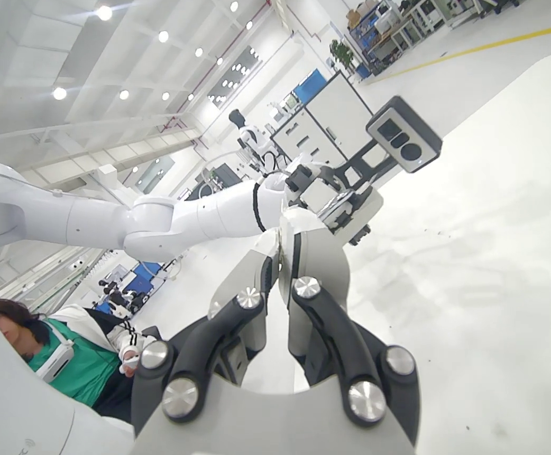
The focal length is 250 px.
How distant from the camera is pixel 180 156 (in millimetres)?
5549

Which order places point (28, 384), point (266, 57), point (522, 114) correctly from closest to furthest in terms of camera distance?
point (28, 384), point (522, 114), point (266, 57)

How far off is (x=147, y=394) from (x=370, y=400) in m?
0.057

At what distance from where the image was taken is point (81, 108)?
11.873 ft

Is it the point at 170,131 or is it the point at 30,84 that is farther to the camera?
the point at 170,131

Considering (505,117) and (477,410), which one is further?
(505,117)

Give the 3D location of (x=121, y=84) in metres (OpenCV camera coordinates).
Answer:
(-2.511, -2.370, 3.907)

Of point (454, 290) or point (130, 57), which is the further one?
point (130, 57)

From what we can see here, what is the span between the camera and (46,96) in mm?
2987

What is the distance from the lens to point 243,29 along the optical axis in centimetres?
503.5

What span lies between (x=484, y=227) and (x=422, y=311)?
0.123 meters

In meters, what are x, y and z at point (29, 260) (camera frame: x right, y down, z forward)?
(-4.298, 0.567, 4.022)

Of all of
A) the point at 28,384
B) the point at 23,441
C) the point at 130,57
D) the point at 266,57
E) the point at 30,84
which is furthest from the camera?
the point at 266,57

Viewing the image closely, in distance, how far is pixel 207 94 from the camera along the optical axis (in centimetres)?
542.8

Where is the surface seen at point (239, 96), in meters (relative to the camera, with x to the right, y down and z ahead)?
(-0.750, -2.847, 5.363)

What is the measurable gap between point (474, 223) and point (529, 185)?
0.226 feet

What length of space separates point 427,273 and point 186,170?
591.2cm

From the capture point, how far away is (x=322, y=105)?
5.763 feet

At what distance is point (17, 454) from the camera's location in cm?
22.7

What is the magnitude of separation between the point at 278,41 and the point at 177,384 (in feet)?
21.275

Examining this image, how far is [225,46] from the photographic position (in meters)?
5.116

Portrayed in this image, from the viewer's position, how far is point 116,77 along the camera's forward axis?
12.209ft

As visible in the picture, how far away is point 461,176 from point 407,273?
176mm
